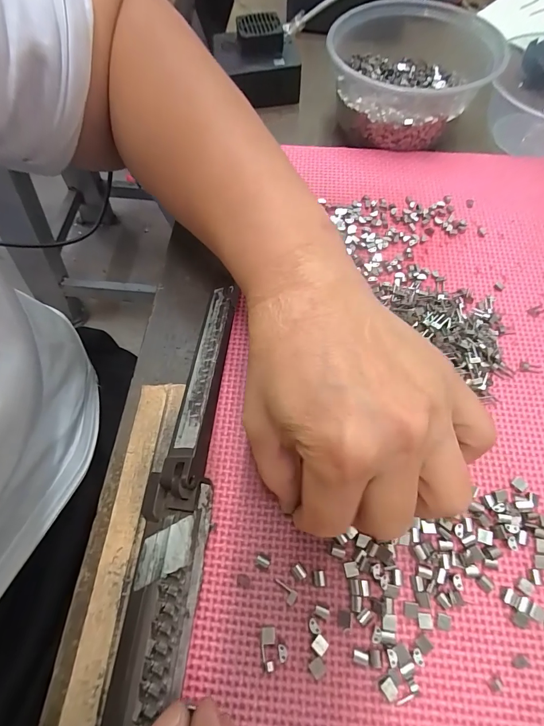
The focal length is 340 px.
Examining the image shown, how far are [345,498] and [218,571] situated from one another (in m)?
0.093

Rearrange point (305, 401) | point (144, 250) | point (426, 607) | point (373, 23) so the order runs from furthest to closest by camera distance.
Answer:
point (144, 250) > point (373, 23) > point (426, 607) > point (305, 401)

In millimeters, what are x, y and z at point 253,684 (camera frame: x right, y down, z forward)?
(-9, 144, 154)

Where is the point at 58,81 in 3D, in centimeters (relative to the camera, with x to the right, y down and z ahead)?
(-10.7, -14.1, 16.5)

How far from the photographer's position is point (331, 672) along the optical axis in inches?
6.11

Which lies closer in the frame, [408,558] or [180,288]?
[408,558]

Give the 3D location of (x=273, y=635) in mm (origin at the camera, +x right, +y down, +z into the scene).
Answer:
(1, 125, 158)

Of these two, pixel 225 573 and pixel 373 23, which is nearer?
pixel 225 573

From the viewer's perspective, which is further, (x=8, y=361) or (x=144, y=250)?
(x=144, y=250)

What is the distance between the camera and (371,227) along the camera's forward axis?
0.820 feet

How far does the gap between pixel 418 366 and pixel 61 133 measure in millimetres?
221

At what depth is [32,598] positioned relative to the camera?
0.270 m

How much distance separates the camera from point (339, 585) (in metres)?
0.168

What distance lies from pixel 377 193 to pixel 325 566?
0.258 m

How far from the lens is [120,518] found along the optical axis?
19.2 centimetres

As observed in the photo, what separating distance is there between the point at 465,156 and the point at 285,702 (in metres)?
0.386

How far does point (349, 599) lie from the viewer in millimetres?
166

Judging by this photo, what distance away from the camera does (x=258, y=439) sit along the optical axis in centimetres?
15.0

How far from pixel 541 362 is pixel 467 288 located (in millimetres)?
64

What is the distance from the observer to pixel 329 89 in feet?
1.150

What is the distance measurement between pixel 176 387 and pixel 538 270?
0.263 meters

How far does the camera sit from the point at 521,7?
1.244ft

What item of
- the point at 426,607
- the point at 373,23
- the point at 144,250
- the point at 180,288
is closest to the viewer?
the point at 426,607
